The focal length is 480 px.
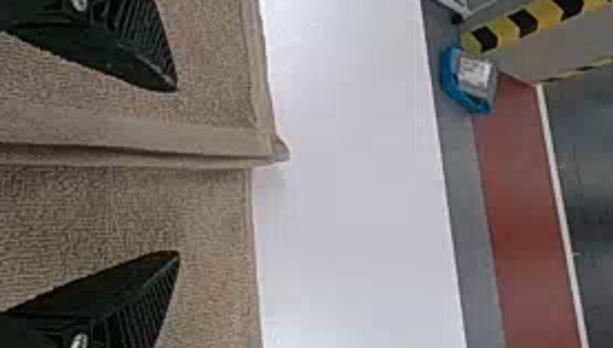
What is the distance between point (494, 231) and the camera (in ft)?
6.81

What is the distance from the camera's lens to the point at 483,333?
1.84 m

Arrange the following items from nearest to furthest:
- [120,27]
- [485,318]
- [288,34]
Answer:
[120,27], [288,34], [485,318]

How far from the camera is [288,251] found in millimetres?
295

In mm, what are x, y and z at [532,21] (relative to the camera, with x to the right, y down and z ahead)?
(971, -658, 1968)

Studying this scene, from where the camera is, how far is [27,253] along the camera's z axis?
0.20 m

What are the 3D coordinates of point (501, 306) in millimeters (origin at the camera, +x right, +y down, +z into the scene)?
(833, 567, 1984)

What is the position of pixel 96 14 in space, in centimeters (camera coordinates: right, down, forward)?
(-6.0, -4.6, 14.3)

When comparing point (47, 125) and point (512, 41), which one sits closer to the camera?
point (47, 125)

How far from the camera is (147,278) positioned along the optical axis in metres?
0.16

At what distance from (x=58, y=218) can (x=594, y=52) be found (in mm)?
2633

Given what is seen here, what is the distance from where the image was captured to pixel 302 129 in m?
0.32

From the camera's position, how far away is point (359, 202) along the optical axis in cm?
34.4

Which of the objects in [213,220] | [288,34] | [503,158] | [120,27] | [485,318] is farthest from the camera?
[503,158]

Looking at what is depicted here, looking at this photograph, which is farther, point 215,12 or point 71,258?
point 215,12

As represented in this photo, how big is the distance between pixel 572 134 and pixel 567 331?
132.8 centimetres

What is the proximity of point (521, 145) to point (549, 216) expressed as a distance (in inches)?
17.30

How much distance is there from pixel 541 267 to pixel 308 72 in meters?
2.37

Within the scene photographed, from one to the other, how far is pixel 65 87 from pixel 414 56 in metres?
0.30

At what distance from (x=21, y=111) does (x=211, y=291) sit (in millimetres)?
115

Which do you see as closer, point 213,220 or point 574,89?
point 213,220

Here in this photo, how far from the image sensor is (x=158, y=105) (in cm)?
24.6

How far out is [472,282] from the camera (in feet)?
6.13
